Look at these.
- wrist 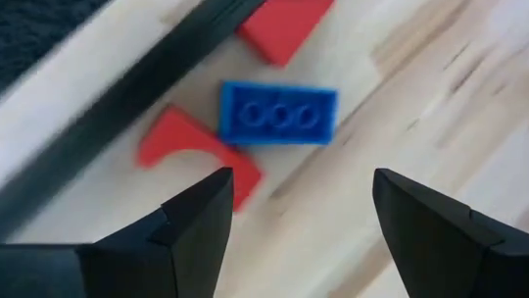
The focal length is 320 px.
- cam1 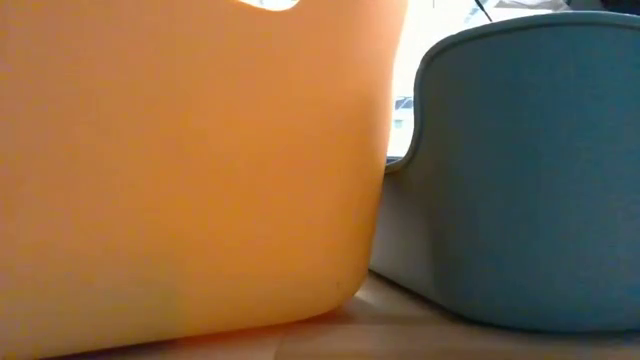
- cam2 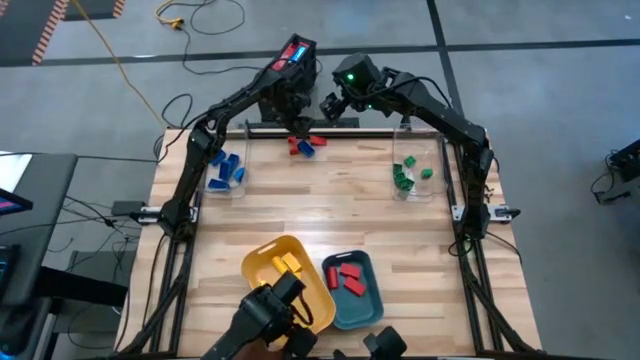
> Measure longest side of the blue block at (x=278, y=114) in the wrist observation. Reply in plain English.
The real-world length of the blue block at (x=278, y=114) in the wrist observation comes to approximately 6.8 centimeters.
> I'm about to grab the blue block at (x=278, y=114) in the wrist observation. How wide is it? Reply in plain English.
The span of the blue block at (x=278, y=114) in the wrist observation from edge to edge is 3.2 centimeters.
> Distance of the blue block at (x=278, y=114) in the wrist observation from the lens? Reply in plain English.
The blue block at (x=278, y=114) in the wrist observation appears at a camera distance of 17.6 centimeters.
